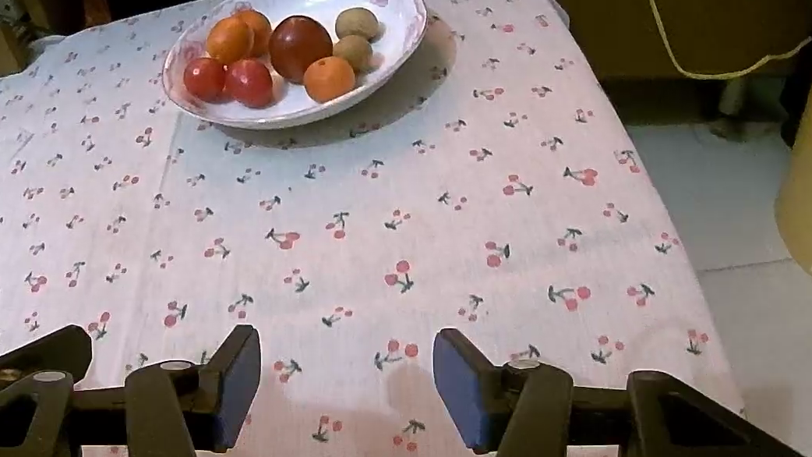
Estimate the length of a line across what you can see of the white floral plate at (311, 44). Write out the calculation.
True size ≈ 17.9 cm
Edges: (166, 93), (425, 7)
Apparent size = √((425 - 166)² + (93 - 7)²) = 273 px
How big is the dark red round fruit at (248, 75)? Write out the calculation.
True size ≈ 3.1 cm
Edges: (248, 58), (248, 107)
Apparent size = 107 - 58 = 49 px
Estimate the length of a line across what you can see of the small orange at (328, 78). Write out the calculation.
True size ≈ 3.0 cm
Edges: (306, 88), (351, 68)
Apparent size = √((351 - 306)² + (88 - 68)²) = 49 px
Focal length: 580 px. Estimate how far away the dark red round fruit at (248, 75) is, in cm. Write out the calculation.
Distance from the camera = focal length × true size / apparent size = 580 × 3.1 / 49 = 36.7 cm
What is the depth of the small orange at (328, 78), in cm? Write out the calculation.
Distance from the camera = focal length × true size / apparent size = 580 × 3.0 / 49 = 35.5 cm
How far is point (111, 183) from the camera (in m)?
0.358
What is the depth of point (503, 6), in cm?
41.2
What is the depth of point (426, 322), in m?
0.246
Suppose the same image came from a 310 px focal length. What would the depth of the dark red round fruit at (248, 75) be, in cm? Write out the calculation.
Distance from the camera = focal length × true size / apparent size = 310 × 3.1 / 49 = 19.6 cm
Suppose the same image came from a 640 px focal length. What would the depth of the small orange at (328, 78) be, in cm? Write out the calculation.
Distance from the camera = focal length × true size / apparent size = 640 × 3.0 / 49 = 39.2 cm
